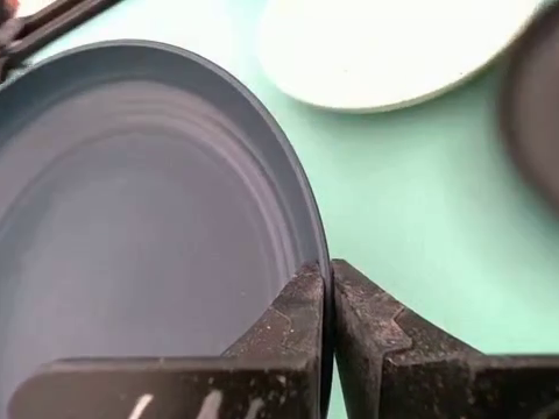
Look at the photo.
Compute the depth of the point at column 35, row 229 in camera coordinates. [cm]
That's 16.4 centimeters.
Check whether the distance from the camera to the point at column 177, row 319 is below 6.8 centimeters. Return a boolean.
false
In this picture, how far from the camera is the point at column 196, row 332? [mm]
I'd estimate 133 millimeters.
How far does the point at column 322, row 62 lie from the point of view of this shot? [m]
Close to 0.308 meters.
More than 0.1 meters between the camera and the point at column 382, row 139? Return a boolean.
true
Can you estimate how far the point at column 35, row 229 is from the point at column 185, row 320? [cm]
~8.2 centimeters
